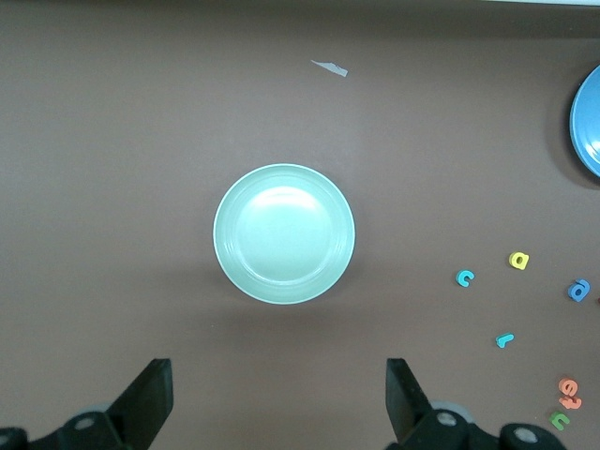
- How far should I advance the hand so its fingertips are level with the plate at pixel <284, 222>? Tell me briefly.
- The approach-axis offset between the TCP and the plate at pixel <284, 222> is 36.6 cm.
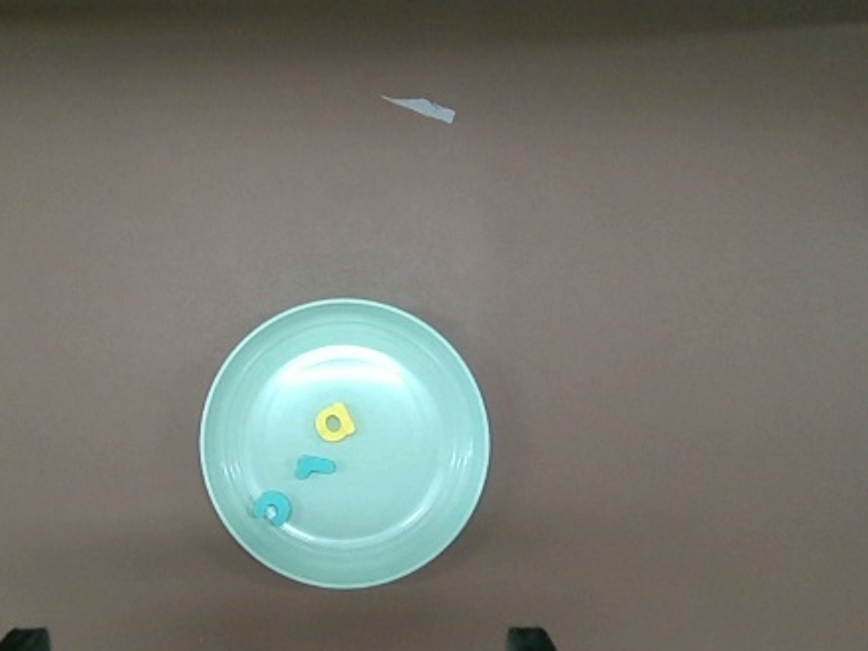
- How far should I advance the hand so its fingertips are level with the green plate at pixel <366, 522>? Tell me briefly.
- The approach-axis offset between the TCP and the green plate at pixel <366, 522> is 36.9 cm.
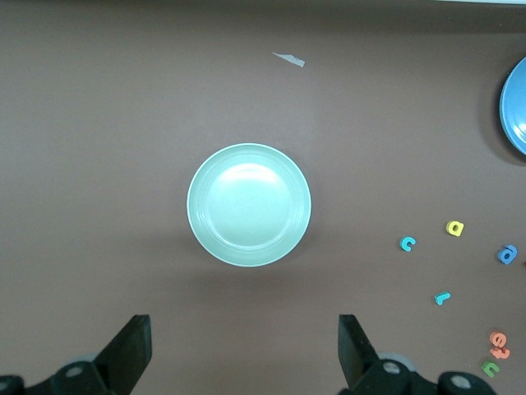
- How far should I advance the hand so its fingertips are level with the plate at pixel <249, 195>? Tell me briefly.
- The approach-axis offset between the TCP and the plate at pixel <249, 195> is 36.5 cm.
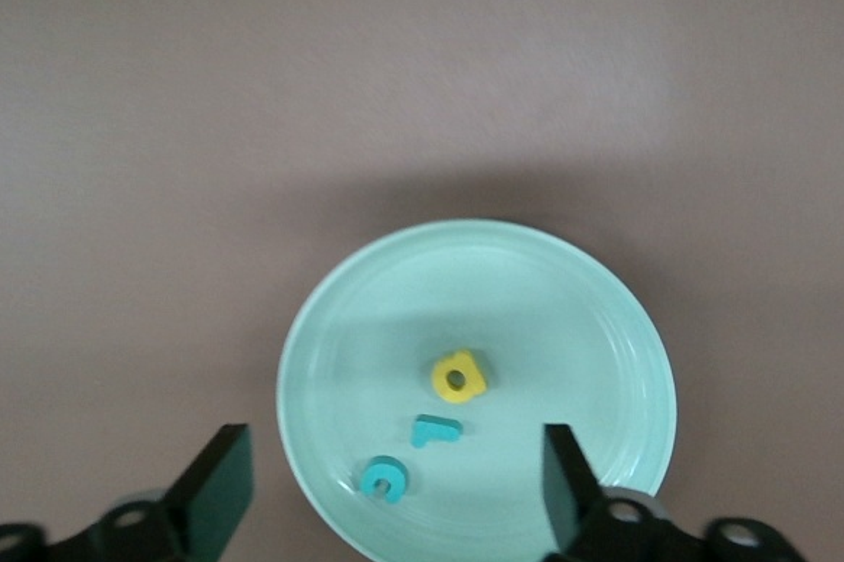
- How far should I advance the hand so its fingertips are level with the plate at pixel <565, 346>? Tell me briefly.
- The approach-axis offset between the TCP and the plate at pixel <565, 346> is 11.7 cm.
